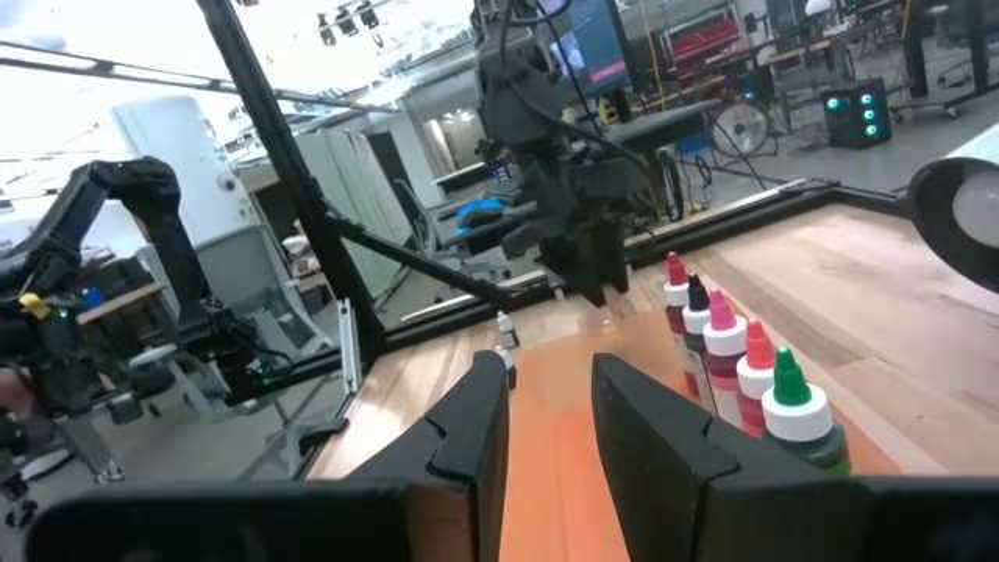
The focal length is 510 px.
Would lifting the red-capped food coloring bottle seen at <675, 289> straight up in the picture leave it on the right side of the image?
yes
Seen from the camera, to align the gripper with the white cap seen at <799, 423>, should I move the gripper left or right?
right
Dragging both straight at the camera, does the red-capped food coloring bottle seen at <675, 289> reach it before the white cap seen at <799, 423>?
no
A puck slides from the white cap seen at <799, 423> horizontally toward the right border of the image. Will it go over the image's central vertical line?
no
